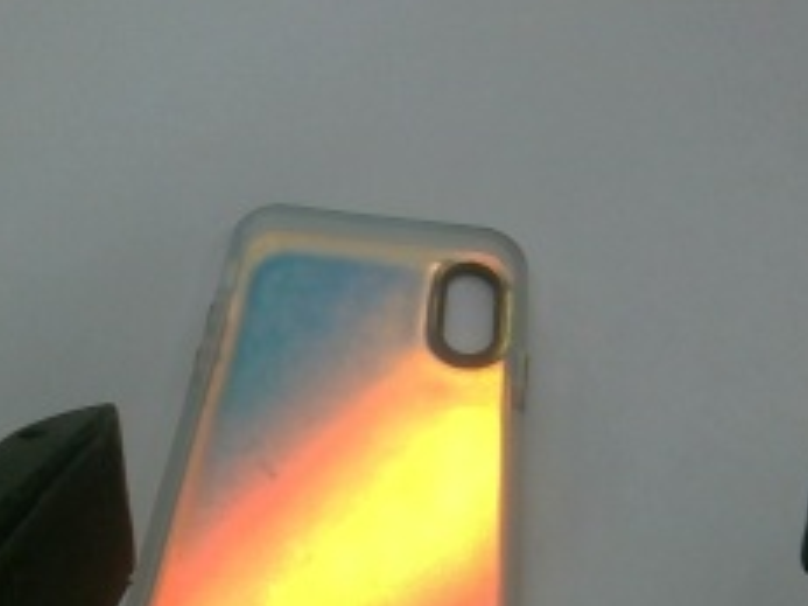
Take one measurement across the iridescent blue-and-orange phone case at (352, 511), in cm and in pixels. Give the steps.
Real size ≈ 7.6 cm
Opposite edges: (159, 507), (512, 516)
Size in pixels = sqrt((512 - 159)^2 + (516 - 507)^2) = 353 px
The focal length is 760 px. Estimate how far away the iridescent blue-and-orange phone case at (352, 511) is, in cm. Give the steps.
Distance from the camera = focal length * real size / size in pixels = 760 * 7.6 / 353 = 16.4 cm
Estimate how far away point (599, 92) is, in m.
0.243
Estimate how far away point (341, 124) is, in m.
0.227
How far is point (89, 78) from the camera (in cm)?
23.0
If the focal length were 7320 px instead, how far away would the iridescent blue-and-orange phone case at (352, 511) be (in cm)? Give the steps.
Distance from the camera = focal length * real size / size in pixels = 7320 * 7.6 / 353 = 157.6 cm
